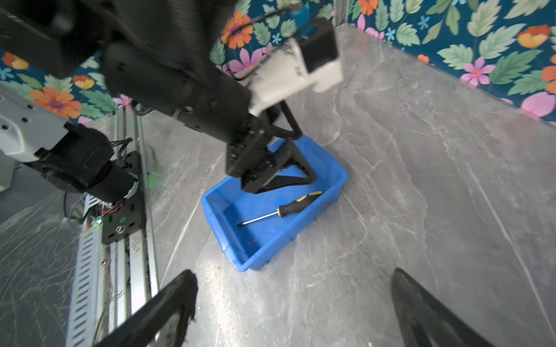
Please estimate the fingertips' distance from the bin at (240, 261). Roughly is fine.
Measured at the fingertips, my distance to the bin at (240, 261) is 0.19 metres.
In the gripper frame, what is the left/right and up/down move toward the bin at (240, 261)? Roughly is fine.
In the gripper frame, pointing the fingers straight at the bin at (240, 261) calls for a shift of 0.06 metres left and 0.13 metres down.
